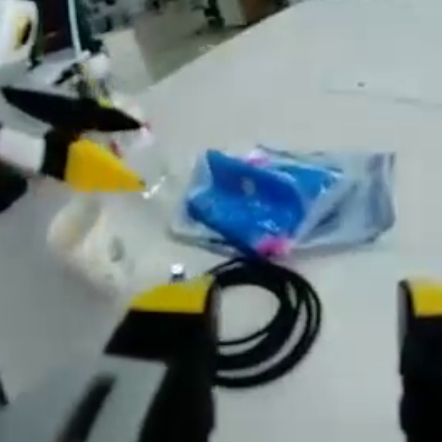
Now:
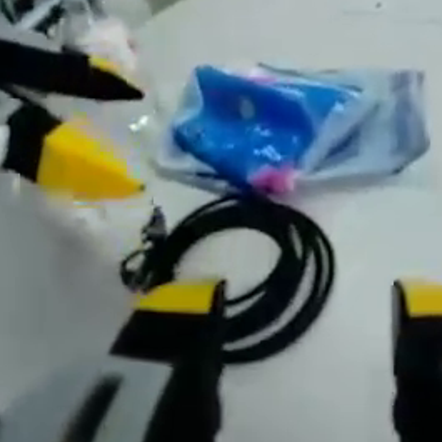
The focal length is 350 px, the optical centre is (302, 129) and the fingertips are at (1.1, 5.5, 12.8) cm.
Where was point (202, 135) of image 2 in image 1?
[212, 208]
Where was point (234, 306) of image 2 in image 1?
[237, 345]
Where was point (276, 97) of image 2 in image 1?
[273, 180]
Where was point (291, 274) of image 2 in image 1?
[287, 321]
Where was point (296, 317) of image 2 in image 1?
[291, 353]
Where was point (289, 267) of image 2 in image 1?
[286, 316]
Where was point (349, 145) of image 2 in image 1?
[332, 219]
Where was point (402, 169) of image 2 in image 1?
[375, 238]
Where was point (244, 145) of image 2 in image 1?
[248, 218]
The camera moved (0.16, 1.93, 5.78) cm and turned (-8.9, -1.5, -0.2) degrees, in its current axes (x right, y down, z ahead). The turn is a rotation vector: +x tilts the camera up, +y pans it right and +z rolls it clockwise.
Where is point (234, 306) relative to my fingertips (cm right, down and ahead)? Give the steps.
Match in image 1: (237, 345)
Lens distortion: too large to triangulate
Depth ≈ 16.6 cm
Right of the camera ≈ -3.6 cm
Down from the camera ≈ 9.4 cm
Offset = (right, down, depth) - fingertips = (-3.6, 9.4, 16.6) - (1.1, 5.5, 12.8) = (-4.7, 3.9, 3.8) cm
Between the fingers? no
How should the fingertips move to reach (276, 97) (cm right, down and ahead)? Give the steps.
Match in image 1: (273, 180)
Lens distortion: small
Corrected for the turn = (273, 180) rotated by (8.9, 1.5, 0.2) degrees = (282, 125)
Disparity in y = 125 - 97 = 28 px
Pixels from centre = 125 - 129 = -4 px
Depth = (focal length * move down - pixels from centre * move ahead) / disparity = (350 * 1.93 - (-4) * 5.78) / 28 = (675.5 - (-23.12)) / 28 = 698.62 / 28 = 25.0 cm
Right of the camera = (x - centre x) * depth / focal length = (276 - 302) * 25.0 / 350 = -1.9 cm
Down from the camera = (y - centre y) * depth / focal length = (97 - 129) * 25.0 / 350 = -2.3 cm
Offset = (right, down, depth) - fingertips = (-1.9, -2.3, 25.0) - (1.1, 5.5, 12.8) = (-3.0, -7.8, 12.2) cm
Between the fingers? no
